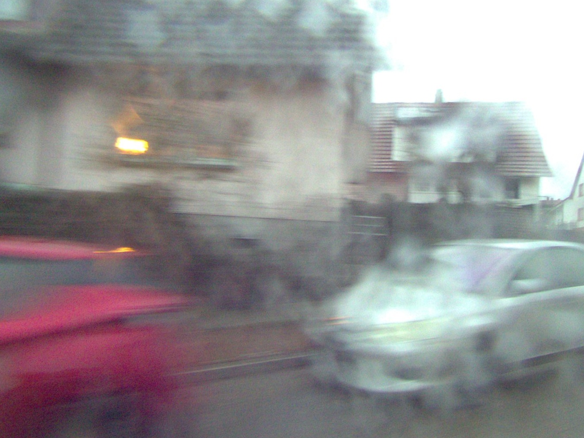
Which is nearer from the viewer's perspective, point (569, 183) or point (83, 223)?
point (83, 223)

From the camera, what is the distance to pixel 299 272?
281 inches

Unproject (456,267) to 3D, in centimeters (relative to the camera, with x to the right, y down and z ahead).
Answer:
(219, 62, 569)

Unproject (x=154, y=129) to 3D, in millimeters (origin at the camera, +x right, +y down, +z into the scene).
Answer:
(-1600, -1002, 5136)

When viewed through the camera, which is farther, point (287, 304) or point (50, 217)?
point (287, 304)

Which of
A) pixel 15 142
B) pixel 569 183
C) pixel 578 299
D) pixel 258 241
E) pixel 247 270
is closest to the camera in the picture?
pixel 578 299

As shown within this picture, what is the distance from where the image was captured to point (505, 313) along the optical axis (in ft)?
13.0

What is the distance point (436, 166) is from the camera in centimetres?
1271

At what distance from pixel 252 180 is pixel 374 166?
16317mm

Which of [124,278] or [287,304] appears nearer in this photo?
[124,278]

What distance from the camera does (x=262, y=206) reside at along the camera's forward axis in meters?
7.92

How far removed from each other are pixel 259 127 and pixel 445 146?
7.05m

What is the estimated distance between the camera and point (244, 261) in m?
6.58

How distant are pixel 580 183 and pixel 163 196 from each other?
174 ft

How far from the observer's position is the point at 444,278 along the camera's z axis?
4456 millimetres

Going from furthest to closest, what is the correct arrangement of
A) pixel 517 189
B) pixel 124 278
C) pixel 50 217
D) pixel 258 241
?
pixel 517 189 > pixel 258 241 > pixel 50 217 > pixel 124 278

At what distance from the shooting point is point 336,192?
7.84m

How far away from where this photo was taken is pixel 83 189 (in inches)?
272

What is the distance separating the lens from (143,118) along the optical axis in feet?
18.6

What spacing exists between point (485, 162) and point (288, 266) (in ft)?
26.0

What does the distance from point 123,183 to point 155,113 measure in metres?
1.81

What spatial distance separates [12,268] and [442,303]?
3252 mm

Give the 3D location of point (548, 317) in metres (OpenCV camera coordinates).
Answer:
(2.55, 0.95, 4.21)
